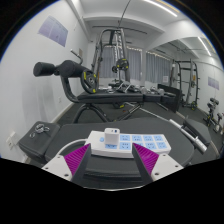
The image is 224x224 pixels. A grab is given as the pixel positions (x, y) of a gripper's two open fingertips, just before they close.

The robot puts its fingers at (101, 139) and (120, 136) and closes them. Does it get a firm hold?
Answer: Yes

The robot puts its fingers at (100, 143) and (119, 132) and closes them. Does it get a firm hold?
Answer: Yes

